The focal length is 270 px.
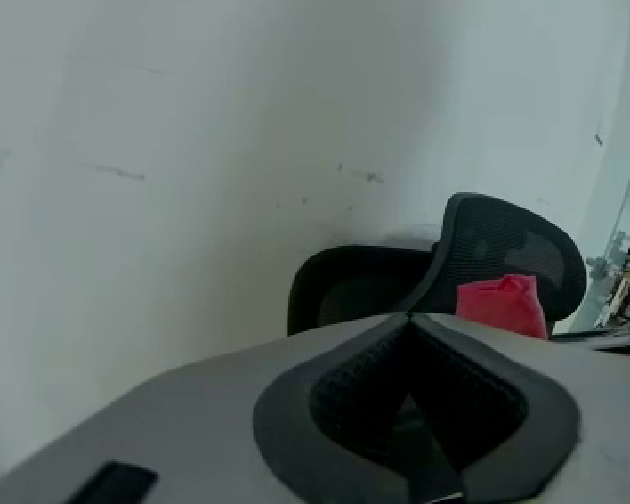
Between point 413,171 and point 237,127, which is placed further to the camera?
point 413,171

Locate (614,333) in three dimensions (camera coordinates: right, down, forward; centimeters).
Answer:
(19.6, 7.6, 11.5)

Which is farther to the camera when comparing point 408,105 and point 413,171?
point 413,171

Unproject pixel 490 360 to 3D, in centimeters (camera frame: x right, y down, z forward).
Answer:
(4.8, 3.5, 6.8)

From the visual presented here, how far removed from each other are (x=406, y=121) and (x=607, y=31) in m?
0.88

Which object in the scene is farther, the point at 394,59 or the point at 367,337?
the point at 394,59

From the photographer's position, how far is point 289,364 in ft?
0.28

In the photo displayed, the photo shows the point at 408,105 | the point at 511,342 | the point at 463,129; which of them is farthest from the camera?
the point at 463,129

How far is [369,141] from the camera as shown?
31.1cm

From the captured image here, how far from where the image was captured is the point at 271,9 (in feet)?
0.71

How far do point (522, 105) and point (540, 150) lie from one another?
0.13 metres

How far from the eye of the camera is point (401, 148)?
326 millimetres

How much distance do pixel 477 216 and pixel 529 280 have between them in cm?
13.5

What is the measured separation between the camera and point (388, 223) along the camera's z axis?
368 mm

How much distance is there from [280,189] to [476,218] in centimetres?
23.2

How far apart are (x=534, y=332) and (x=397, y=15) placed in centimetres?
37.8

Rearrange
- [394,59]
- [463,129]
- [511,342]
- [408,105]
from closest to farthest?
[511,342] < [394,59] < [408,105] < [463,129]

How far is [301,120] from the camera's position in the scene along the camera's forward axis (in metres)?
0.28

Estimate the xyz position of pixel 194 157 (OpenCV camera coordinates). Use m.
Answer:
(-0.127, -0.089, 0.270)

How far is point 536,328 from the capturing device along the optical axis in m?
0.16

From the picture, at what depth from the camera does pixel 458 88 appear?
0.30m

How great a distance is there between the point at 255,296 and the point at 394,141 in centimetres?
26.3

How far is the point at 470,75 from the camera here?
0.980 ft
